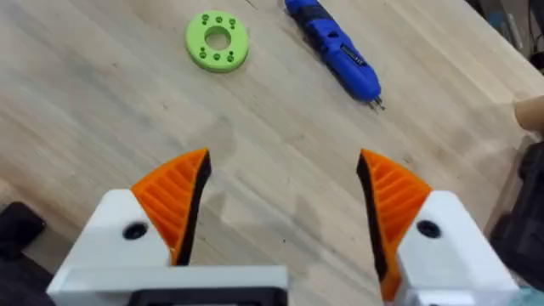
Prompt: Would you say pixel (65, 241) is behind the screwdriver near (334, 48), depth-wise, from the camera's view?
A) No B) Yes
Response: A)

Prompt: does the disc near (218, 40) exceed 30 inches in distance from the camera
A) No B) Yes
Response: A)

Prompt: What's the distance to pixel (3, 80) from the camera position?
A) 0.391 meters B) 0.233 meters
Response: A)

